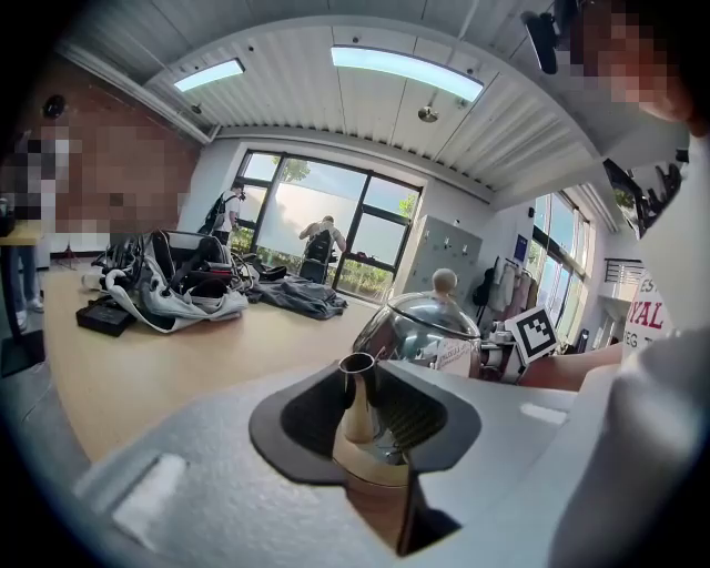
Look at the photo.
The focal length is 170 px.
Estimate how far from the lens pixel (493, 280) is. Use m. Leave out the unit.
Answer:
2.27
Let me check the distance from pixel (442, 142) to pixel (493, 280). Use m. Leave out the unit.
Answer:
2.21
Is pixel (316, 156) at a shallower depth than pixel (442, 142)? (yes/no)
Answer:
no
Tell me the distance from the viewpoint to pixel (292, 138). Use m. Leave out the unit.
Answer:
2.23
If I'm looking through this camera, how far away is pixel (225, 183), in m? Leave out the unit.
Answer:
2.40
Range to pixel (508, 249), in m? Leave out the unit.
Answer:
2.41
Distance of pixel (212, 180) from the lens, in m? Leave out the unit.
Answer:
2.33
